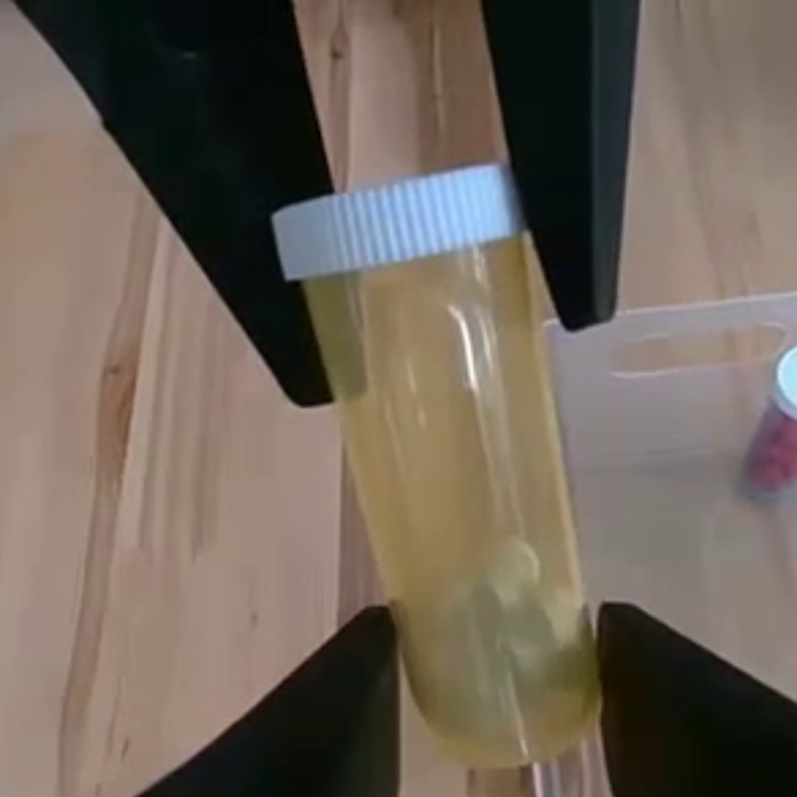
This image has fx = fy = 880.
| the white cap at x=428, y=216 distance from viewpoint | 8 centimeters |
